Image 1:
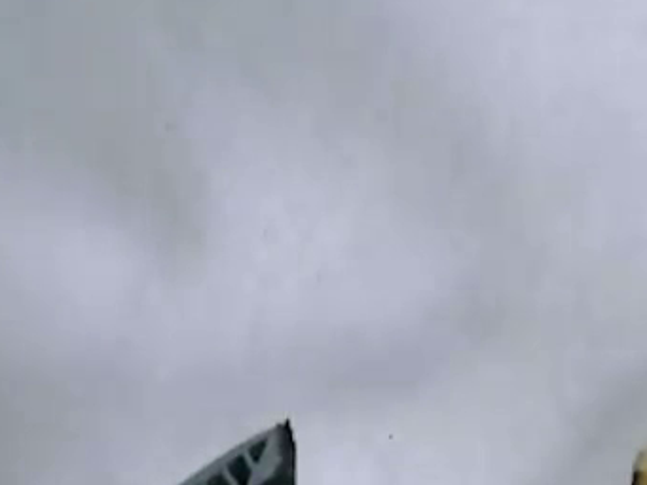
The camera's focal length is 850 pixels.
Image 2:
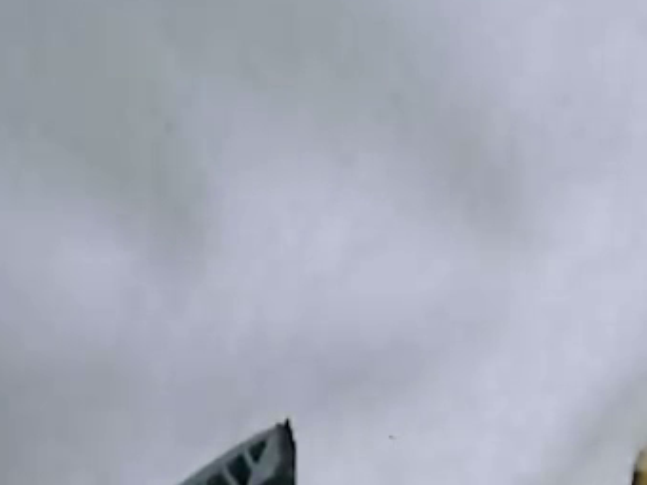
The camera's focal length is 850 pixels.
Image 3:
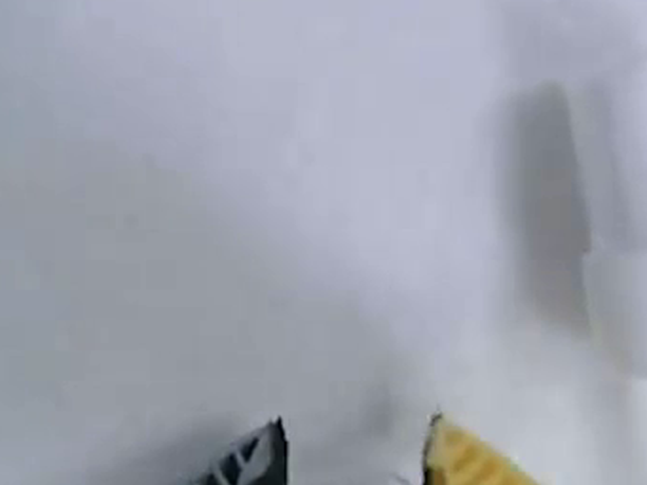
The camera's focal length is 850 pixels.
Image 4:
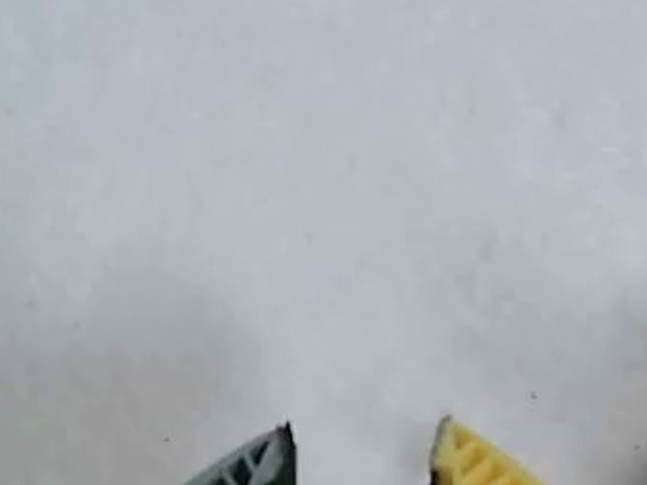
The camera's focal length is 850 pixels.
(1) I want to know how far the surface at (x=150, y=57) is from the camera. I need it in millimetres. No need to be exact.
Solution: 222
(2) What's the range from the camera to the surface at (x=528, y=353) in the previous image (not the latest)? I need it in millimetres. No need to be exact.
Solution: 144
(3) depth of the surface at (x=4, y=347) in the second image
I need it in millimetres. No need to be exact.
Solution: 146
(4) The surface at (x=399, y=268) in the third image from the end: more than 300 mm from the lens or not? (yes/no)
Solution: no
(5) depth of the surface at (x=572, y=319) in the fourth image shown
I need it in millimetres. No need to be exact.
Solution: 199
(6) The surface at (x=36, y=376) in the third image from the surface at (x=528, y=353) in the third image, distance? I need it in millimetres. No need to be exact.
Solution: 84
